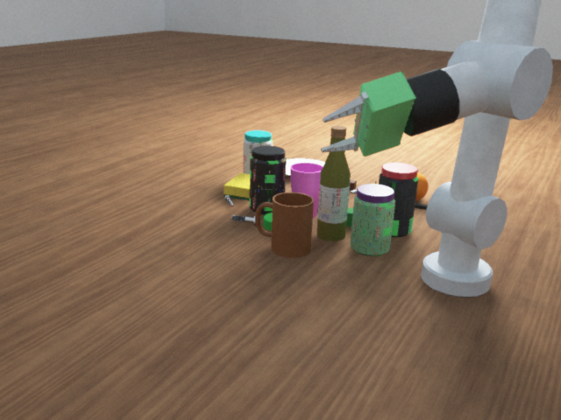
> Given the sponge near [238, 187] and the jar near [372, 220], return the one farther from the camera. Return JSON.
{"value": "sponge"}
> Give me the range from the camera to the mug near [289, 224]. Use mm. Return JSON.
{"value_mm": 1103}
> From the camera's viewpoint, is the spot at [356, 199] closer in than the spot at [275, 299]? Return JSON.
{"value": false}
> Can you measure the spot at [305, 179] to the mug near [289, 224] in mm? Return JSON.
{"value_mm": 193}
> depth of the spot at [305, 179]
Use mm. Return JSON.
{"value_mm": 1268}
